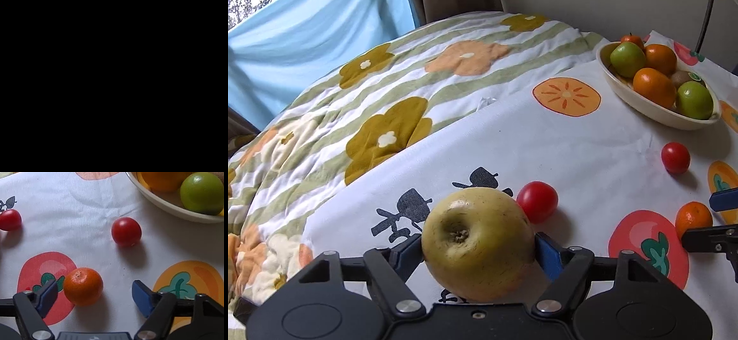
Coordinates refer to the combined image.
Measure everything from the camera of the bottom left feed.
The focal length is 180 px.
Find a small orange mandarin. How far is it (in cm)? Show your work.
Position in the image: (83, 287)
Opposite edges: (63, 287), (103, 287)
Span in pixels = 103 - 63 = 40 px
True span: about 3.7 cm
Distance from the camera = focal length * true span / span in pixels = 180 * 3.7 / 40 = 16.6 cm
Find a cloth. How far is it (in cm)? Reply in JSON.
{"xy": [67, 194], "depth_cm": 25.4}
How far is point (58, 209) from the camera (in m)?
0.24
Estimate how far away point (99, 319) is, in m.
0.16
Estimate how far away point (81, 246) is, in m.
0.21
